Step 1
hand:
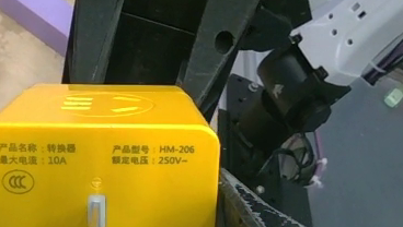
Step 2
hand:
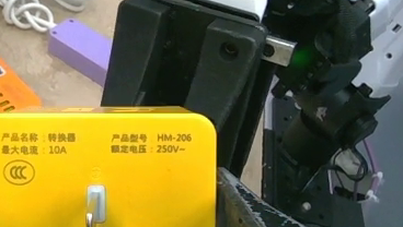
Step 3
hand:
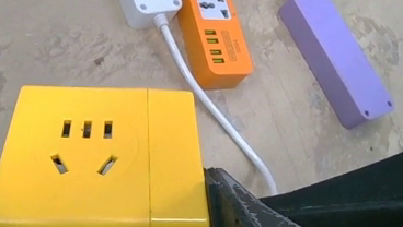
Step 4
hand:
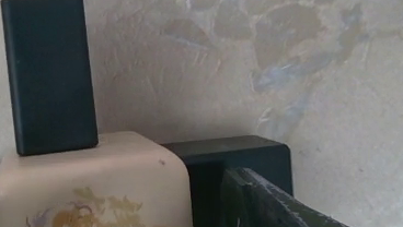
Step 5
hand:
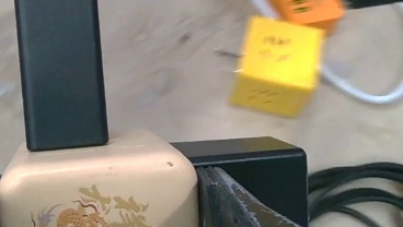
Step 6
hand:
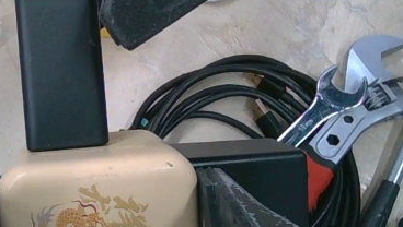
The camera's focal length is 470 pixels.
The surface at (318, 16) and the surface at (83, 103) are 0.31 m apart.
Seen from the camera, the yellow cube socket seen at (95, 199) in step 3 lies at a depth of 0.12 m.
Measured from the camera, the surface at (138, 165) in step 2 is 0.12 m away.
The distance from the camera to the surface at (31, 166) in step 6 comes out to 0.12 m.
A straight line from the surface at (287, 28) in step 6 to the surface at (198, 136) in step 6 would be 0.12 m long.
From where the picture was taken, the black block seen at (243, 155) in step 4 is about 0.17 m away.
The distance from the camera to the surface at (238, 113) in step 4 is 0.20 m.
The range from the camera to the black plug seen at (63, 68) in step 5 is 0.13 m.
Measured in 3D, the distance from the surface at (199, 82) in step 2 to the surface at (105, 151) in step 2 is 0.09 m.
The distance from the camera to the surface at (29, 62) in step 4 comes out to 0.14 m.
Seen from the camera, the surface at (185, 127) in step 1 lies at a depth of 0.11 m.
